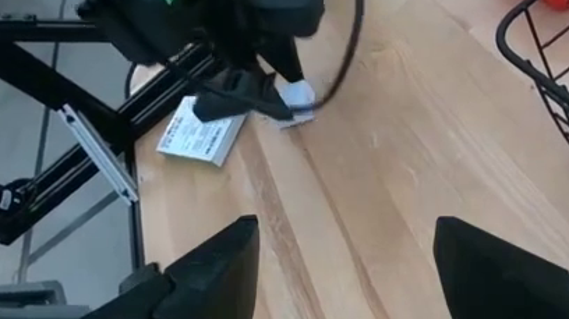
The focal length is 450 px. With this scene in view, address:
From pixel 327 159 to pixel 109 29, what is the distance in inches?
8.72

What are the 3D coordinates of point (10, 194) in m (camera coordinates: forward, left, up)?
(0.705, 0.417, -0.053)

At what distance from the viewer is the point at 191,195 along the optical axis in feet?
1.727

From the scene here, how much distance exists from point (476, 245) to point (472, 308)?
0.012 meters

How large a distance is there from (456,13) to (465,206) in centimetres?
20.3

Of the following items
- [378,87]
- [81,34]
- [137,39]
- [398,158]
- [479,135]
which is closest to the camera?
[137,39]

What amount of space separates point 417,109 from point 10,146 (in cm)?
337.9

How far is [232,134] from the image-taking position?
529 mm

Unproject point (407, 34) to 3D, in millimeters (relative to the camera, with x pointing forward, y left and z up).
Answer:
(453, -125, 127)

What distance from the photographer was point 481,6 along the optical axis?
1.365 ft

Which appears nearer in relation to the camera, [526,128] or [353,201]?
[526,128]

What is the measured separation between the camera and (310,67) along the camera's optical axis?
1.692 feet

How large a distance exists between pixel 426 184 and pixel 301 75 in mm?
188

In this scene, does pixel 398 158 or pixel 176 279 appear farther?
pixel 398 158

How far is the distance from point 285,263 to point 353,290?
74 mm

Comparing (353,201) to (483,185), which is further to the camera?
(353,201)

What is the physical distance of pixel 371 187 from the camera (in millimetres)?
393

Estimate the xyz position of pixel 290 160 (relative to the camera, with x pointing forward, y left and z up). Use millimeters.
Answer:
(463, -7, -1)

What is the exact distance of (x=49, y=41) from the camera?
526 millimetres

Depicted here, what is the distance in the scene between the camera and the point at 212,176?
0.521 m

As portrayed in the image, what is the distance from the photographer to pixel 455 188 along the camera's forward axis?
347mm

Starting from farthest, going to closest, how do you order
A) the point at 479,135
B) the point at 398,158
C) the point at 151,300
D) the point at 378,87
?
the point at 378,87 → the point at 398,158 → the point at 479,135 → the point at 151,300

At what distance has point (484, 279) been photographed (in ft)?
0.265
